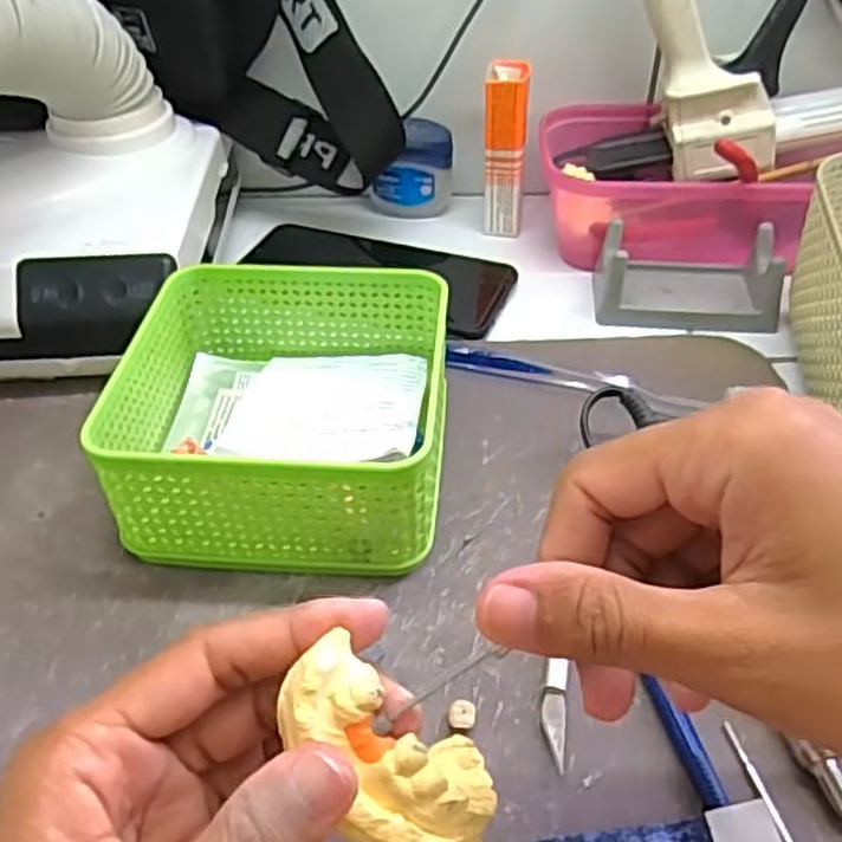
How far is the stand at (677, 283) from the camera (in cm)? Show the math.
Endpoints: (593, 274), (784, 279)
Real size ≈ 10.7 cm
Size in the image = √((784 - 593)² + (279 - 274)²) = 191 px
Focal length ≈ 820 px
Depth = focal length × real size / size in the image = 820 × 10.7 / 191 = 45.9 cm
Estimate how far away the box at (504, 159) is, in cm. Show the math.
Endpoints: (509, 59), (496, 236)
Real size ≈ 11.0 cm
Size in the image = √((509 - 496)² + (236 - 59)²) = 177 px
Depth = focal length × real size / size in the image = 820 × 11.0 / 177 = 51.0 cm
